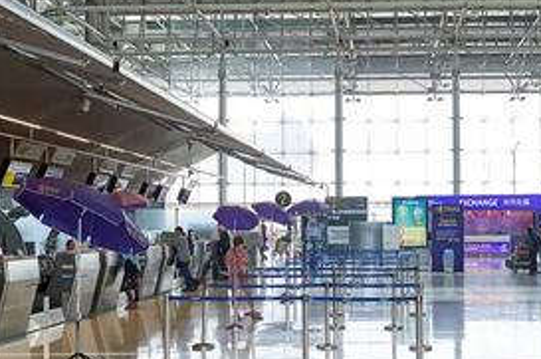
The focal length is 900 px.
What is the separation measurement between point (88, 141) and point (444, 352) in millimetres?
7347

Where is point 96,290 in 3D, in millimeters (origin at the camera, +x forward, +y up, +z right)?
(15911, -1927, -2992)

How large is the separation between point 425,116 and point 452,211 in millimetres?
9273

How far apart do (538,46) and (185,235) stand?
1576cm

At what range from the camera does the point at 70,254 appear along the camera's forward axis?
1542 centimetres

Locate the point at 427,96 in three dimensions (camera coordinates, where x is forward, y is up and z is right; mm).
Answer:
(36717, 3434, 6450)

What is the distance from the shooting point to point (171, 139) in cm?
1703

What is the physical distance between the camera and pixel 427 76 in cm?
3578

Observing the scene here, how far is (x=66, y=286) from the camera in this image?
1505 centimetres

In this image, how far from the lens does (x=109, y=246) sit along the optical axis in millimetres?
10237

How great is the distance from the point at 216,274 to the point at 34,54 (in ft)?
58.6

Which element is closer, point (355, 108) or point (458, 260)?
point (458, 260)

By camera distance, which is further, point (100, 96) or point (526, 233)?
point (526, 233)

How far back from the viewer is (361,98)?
36.8 m

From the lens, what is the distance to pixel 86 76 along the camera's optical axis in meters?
10.3

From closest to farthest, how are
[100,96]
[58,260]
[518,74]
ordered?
[100,96], [58,260], [518,74]

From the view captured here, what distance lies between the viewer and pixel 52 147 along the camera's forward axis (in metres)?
15.0

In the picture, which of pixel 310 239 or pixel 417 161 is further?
pixel 417 161

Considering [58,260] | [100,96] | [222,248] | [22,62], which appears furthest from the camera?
[222,248]

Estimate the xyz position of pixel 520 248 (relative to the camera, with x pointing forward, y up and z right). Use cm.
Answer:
(2841, -224, 807)

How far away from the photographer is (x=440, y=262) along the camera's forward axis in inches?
1112

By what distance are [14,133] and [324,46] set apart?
51.6 ft

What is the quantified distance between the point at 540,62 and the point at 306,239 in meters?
12.6
